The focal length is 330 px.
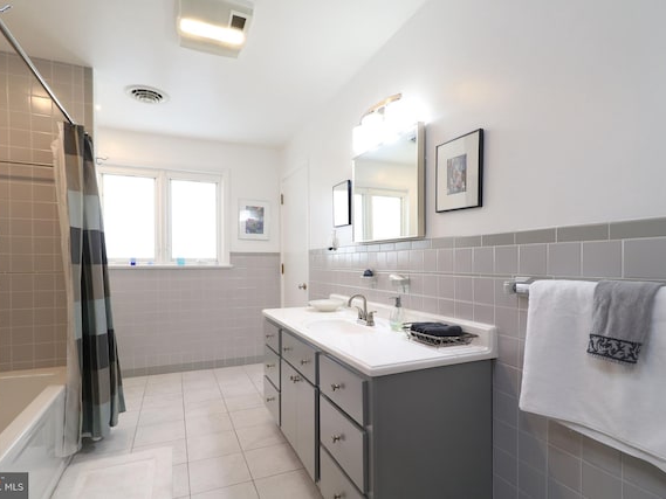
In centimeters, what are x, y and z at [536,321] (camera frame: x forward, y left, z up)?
(106, -64, -23)

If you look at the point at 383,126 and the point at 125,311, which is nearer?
the point at 383,126

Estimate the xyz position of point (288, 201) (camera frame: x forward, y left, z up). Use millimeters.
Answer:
(3635, 498, 530)

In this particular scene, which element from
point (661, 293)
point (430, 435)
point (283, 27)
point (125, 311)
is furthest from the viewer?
point (125, 311)

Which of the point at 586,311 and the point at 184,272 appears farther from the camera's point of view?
the point at 184,272

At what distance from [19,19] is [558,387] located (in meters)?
2.98

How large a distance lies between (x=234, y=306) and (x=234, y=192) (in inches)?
50.3

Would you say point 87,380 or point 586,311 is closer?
point 586,311

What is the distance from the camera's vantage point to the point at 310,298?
10.0 feet

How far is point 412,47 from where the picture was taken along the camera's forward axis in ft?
5.86

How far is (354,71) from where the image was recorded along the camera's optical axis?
7.54 feet

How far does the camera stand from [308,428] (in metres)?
1.63

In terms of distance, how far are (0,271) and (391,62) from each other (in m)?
2.82

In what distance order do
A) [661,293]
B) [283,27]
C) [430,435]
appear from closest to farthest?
[661,293] → [430,435] → [283,27]

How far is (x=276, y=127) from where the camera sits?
3.26 metres

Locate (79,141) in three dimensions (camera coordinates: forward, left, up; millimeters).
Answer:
(1927, 1526, 646)

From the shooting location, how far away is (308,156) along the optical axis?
3103 millimetres

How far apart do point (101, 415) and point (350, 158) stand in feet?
7.57

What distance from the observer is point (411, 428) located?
1.18m

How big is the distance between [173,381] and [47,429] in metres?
1.55

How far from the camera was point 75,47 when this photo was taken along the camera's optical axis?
6.43 ft

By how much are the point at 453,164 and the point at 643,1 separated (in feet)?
2.38

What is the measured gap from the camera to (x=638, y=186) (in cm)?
95
